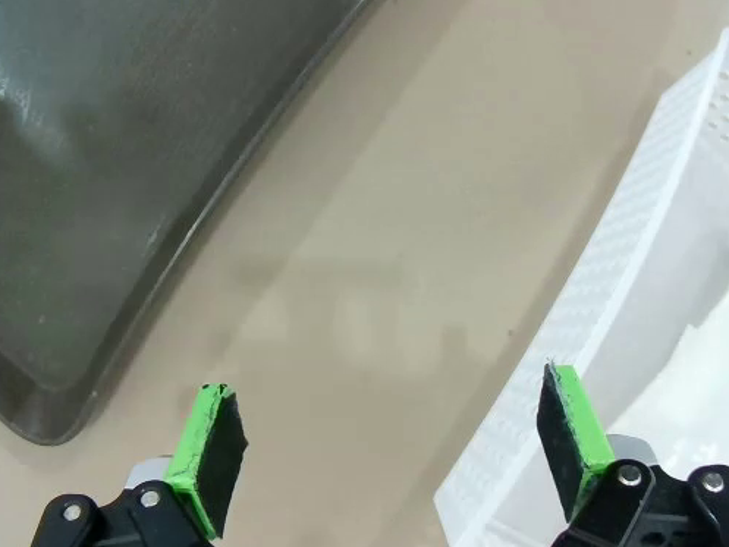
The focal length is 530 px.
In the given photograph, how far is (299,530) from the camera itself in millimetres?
238

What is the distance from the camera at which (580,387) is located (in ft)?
0.389

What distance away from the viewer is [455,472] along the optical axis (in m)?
0.241

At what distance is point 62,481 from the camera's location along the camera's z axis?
0.226 meters

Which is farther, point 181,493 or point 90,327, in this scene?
point 90,327

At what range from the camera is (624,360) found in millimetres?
262

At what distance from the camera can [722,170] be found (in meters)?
0.278

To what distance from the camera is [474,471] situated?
22.2cm

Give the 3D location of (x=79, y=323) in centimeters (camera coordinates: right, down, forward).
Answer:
(-13.7, 2.4, 23.0)

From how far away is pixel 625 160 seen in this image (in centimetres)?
27.1

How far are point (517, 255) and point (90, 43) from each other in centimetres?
24.9

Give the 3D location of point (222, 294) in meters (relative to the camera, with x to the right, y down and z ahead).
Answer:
(-0.066, 0.010, 0.242)

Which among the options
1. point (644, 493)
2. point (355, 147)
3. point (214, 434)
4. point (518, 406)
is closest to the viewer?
point (644, 493)

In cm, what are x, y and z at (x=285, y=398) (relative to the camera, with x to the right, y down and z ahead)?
(-3.7, 5.8, 24.2)

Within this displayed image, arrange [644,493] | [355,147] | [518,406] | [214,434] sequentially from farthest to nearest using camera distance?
1. [355,147]
2. [518,406]
3. [214,434]
4. [644,493]

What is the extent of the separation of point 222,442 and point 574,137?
237mm

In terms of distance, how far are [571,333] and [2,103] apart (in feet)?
1.005

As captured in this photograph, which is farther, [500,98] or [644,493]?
[500,98]

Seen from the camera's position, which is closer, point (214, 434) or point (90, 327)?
point (214, 434)

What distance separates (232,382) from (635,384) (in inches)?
8.33

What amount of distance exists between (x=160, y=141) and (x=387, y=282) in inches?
5.09

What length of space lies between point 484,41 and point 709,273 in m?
0.189

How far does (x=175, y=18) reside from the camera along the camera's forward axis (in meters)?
0.243
